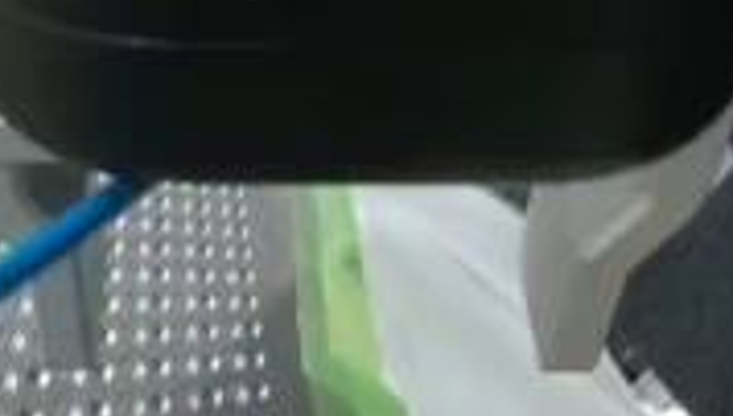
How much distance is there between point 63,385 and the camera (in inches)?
13.25

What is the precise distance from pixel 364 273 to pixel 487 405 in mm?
82

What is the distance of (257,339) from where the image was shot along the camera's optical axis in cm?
44.4

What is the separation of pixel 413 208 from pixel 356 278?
185 mm

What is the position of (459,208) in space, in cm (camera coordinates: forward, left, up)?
(83.0, -6.0, 0.0)

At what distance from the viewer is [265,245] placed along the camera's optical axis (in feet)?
1.720

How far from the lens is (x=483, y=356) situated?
62.9 cm

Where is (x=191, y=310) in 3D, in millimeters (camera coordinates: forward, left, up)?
(427, 60, -35)

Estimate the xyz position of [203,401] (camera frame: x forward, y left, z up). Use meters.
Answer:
(0.383, 0.050, -0.060)

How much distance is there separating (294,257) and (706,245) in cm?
45.9

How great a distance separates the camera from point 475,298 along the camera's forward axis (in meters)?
0.706

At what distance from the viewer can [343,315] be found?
1.705ft

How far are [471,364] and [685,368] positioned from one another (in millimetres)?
304

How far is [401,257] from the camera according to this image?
64.8cm

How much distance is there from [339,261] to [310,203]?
0.049m

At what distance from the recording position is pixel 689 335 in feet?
2.852

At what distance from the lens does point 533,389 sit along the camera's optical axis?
657 mm
